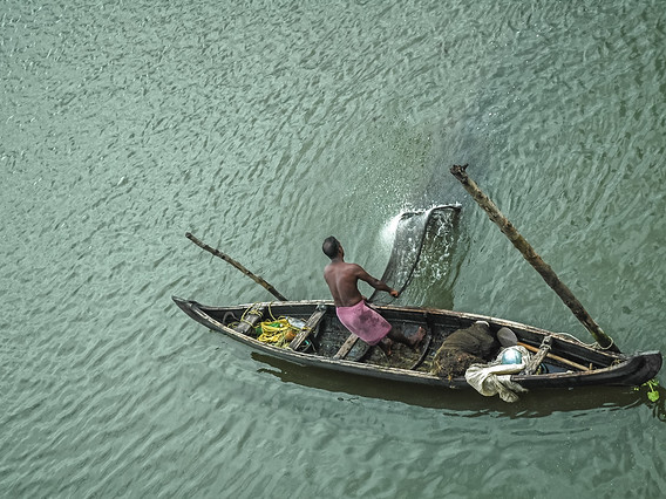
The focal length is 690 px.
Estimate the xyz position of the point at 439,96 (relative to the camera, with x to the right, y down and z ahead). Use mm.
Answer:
(2045, -2948, 13280)

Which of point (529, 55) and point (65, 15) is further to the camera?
point (65, 15)

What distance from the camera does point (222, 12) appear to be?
1807 centimetres

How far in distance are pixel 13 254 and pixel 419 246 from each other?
9269 millimetres

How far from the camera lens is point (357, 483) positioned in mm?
8787

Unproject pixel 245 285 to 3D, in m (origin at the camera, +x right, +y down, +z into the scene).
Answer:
(-1.55, 0.64, 12.28)

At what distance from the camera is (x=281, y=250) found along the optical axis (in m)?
12.5

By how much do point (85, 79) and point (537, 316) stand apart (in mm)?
14166

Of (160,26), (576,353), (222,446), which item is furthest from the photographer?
(160,26)

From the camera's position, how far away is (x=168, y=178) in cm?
1500

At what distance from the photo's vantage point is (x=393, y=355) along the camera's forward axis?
9798 millimetres

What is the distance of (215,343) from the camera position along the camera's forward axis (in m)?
11.7

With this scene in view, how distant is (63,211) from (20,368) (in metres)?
4.10

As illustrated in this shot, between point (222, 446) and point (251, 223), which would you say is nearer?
point (222, 446)

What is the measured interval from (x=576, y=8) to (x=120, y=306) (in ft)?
33.7

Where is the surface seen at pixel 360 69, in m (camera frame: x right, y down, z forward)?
(0.59, -3.86, 14.79)

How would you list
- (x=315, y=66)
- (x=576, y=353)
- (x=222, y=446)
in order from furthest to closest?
(x=315, y=66) → (x=222, y=446) → (x=576, y=353)

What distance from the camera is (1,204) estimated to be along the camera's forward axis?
53.4 feet

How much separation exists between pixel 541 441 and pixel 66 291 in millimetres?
9581

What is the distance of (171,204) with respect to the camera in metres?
14.4

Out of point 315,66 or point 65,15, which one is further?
point 65,15

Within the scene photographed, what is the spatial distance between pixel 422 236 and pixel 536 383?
134 inches

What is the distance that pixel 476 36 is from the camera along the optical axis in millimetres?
13781
